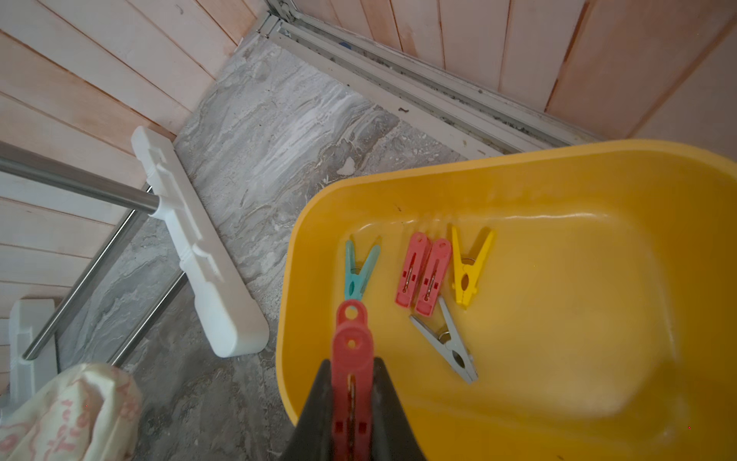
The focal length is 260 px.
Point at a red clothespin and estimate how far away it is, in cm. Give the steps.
Location: (351, 362)
Edge pixels: (331, 380), (372, 380)
Size in pixels = 372 - 331 = 41 px
True size ≈ 1.3 cm
Distance = focal length × true size / size in pixels = 260 × 1.3 / 41 = 8.2 cm
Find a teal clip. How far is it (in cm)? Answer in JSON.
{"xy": [357, 281], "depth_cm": 22.8}
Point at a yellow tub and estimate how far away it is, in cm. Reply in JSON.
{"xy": [597, 325], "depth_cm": 16.3}
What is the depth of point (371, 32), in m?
0.336
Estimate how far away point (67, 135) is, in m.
0.382
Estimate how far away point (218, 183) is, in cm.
36.7
